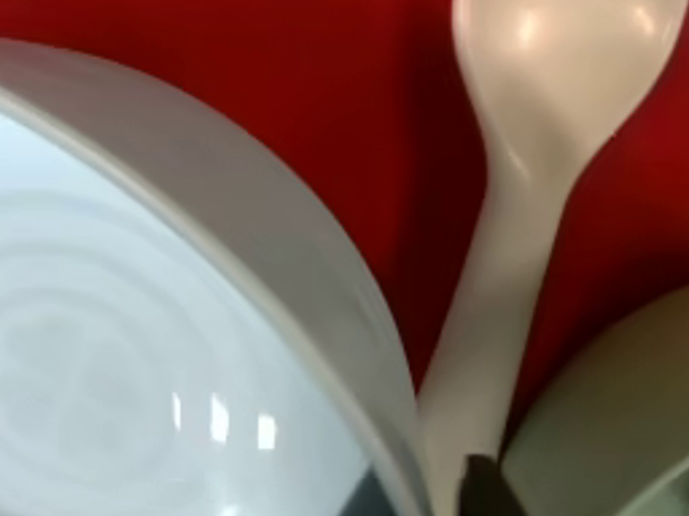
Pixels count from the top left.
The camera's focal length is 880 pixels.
Could you check if the spot at pixel [536, 6] is closer to the camera than 30 centimeters?
Yes
Camera-to-spot at pixel [623, 366] range?
It's 13.1 centimeters away.
Depth of the spot at pixel [493, 232] from the viewer?
Roughly 13.0 centimeters.
What is the depth value of the spot at pixel [674, 495]?
Somewhere near 16.3 centimeters.
If I'm looking through this camera, how far away is the spot at pixel [187, 477]?
Around 14.5 centimeters.
Measure the straight-line distance from the spot at pixel [536, 6] to the spot at pixel [674, 495].
It's about 10.0 centimeters.
Camera distance of the spot at pixel [633, 348]?
13.4 centimeters from the camera.
